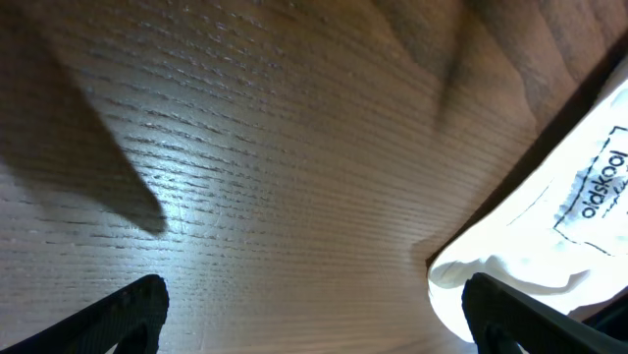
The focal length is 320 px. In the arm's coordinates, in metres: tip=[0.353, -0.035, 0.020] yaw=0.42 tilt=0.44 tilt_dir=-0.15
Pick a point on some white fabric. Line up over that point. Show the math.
White fabric: at (548, 244)
Spot straight below the gripper: (282, 217)
Error right in the picture ≈ 0.141 m
Error up in the picture ≈ -0.050 m
Picture right, in the arm's axes = (cos(yaw), sin(yaw)) = (cos(0.42), sin(0.42)) = (0.913, 0.408)
Picture up, in the arm's axes = (-sin(yaw), cos(yaw)) = (-0.408, 0.913)
Move = error right · picture right + error up · picture up = 0.141 · (0.913, 0.408) + (-0.050) · (-0.408, 0.913) = (0.149, 0.012) m
Target = tip + move = (0.353, -0.035) + (0.149, 0.012) = (0.502, -0.023) m
Length of the move = √(0.149² + 0.012²) = 0.149 m
Lined up before moving (within 0.02 m)? 0.149 ≥ 0.02, so no
